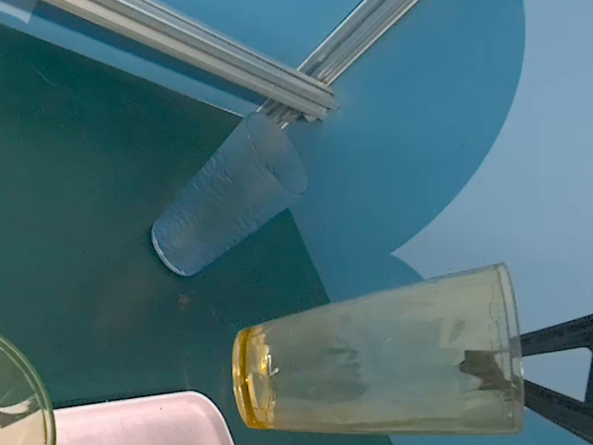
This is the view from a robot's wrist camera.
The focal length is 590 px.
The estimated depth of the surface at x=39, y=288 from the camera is 43.3cm.
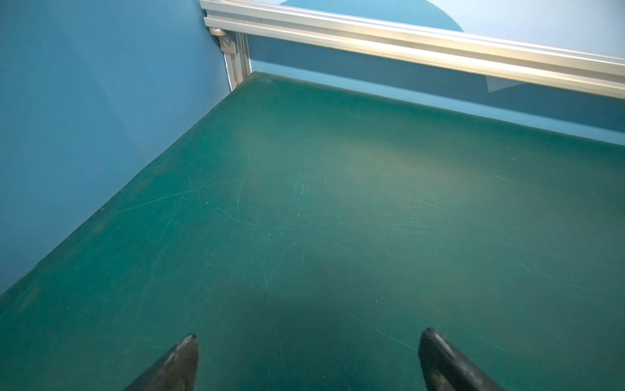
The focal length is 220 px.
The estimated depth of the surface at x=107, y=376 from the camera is 13.1cm.
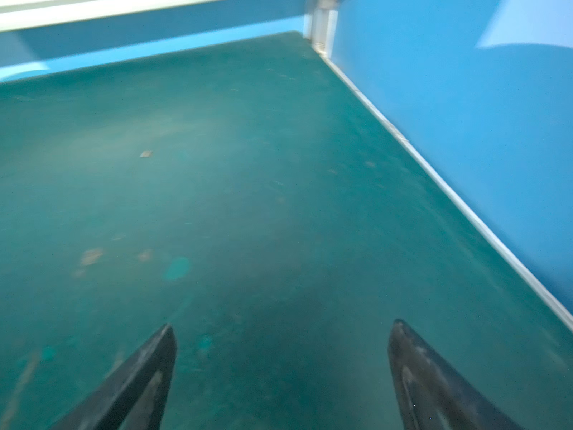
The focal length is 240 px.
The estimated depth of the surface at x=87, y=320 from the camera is 15.9cm.
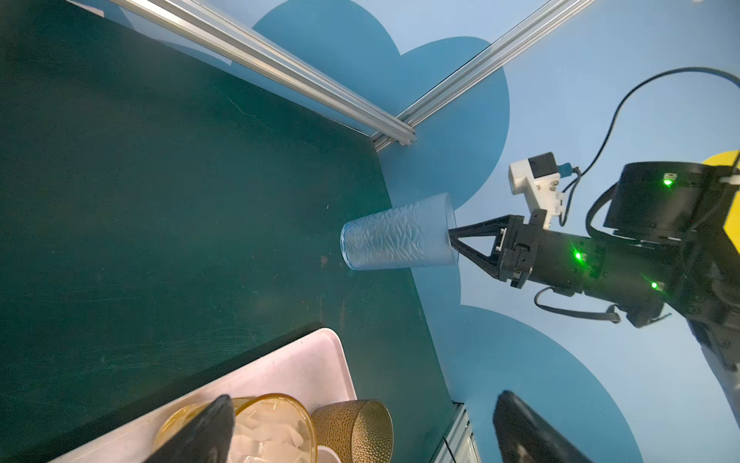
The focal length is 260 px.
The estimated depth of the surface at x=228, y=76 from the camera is 39.2cm.
